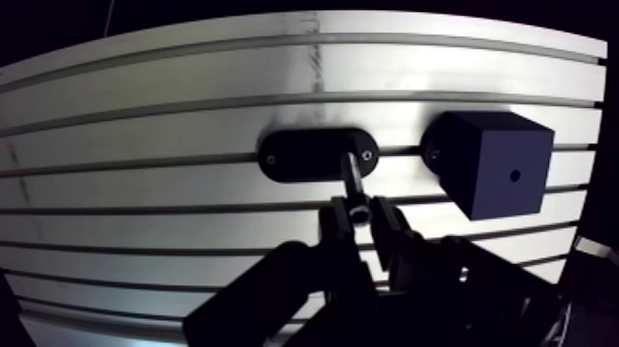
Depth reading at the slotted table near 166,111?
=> 30.4 cm
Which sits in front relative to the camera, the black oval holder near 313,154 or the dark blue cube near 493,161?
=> The dark blue cube
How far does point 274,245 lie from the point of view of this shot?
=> 34.6 cm
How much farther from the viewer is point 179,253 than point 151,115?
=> 5.7 cm
